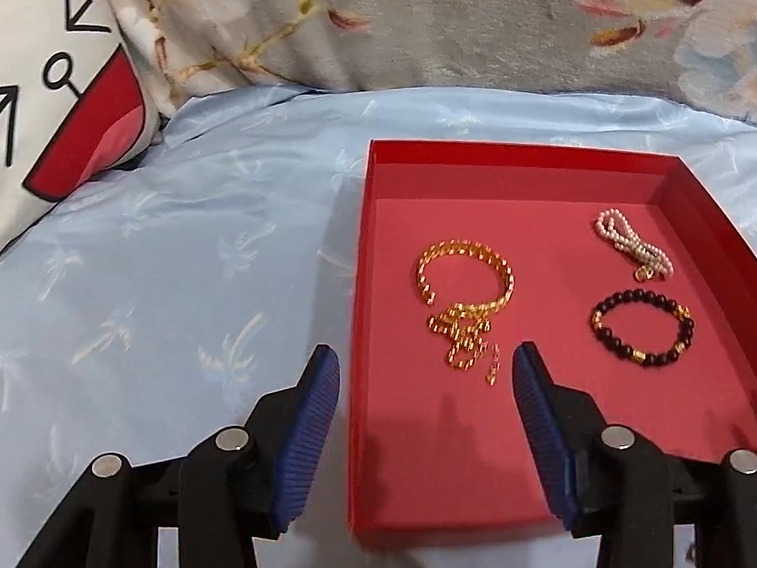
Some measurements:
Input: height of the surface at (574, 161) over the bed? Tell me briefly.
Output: Measured up from the bed, the surface at (574, 161) is at 39 mm.
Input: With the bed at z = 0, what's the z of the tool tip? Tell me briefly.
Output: The fingertips are 84 mm off the bed.
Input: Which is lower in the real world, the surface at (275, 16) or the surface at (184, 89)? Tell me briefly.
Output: The one that's lower is the surface at (184, 89).
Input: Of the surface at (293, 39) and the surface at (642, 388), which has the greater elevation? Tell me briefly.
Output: The one that's higher is the surface at (293, 39).
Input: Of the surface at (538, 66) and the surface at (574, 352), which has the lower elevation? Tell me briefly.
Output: Of the surface at (538, 66) and the surface at (574, 352), the surface at (574, 352) is lower.
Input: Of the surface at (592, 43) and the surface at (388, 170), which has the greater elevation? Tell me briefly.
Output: The one that's higher is the surface at (592, 43).
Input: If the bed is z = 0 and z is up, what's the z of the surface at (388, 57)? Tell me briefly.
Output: The surface at (388, 57) is 58 mm above the bed.
